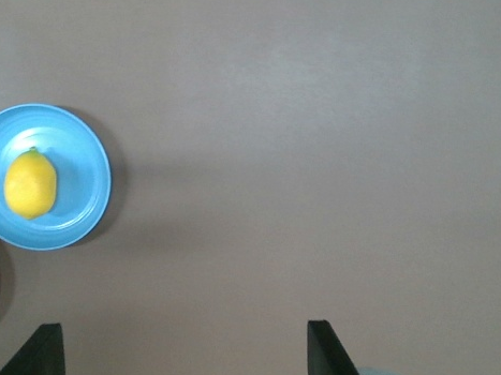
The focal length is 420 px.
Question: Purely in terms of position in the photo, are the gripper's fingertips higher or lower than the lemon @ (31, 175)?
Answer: lower

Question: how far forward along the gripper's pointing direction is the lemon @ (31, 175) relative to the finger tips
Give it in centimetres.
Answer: 35.9

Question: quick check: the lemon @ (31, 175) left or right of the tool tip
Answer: left

